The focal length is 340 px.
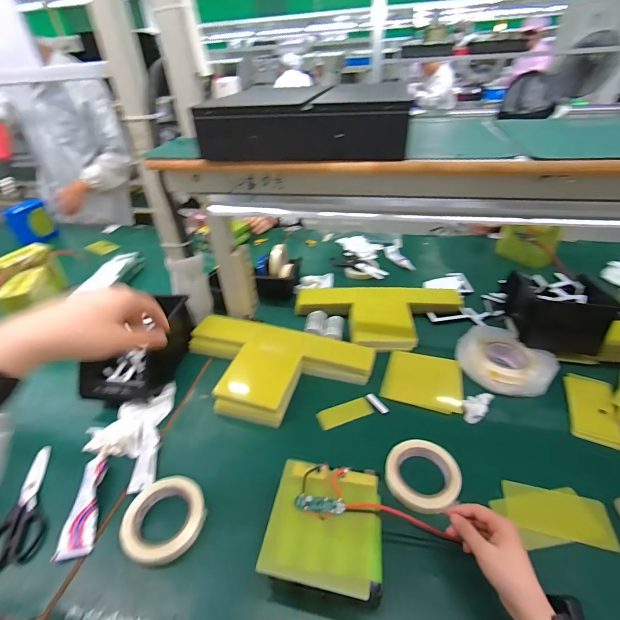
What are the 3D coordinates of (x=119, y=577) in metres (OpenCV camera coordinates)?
(-0.257, 0.361, 0.462)

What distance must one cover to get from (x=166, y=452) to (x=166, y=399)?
0.126 meters

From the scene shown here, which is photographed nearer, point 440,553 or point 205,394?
point 440,553

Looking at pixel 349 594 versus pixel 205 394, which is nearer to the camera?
pixel 349 594

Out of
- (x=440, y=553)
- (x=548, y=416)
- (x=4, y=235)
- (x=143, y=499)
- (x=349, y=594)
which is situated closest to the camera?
(x=349, y=594)

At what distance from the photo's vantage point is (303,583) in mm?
398

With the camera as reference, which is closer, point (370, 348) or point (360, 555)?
point (360, 555)

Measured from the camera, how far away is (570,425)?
61.8cm

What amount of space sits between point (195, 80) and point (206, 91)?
25mm

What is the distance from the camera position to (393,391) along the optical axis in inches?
28.00

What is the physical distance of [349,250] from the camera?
3.852 feet

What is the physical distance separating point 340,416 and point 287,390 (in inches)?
4.43

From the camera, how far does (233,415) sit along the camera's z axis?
0.656 meters

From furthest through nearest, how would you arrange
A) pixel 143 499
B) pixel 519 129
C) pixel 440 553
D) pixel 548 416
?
pixel 519 129 → pixel 548 416 → pixel 143 499 → pixel 440 553

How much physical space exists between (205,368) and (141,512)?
31.4 cm

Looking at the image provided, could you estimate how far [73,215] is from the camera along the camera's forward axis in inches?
61.43

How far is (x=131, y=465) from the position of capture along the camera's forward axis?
1.952 feet

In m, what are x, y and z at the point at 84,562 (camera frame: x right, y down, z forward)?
(-0.312, 0.348, 0.473)

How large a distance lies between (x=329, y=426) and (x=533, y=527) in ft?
1.101

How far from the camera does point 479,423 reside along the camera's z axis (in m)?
0.634

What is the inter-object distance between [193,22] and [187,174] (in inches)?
9.09

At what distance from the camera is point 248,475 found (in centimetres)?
57.4

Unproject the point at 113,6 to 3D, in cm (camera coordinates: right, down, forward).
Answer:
(-30.2, -46.6, 52.7)
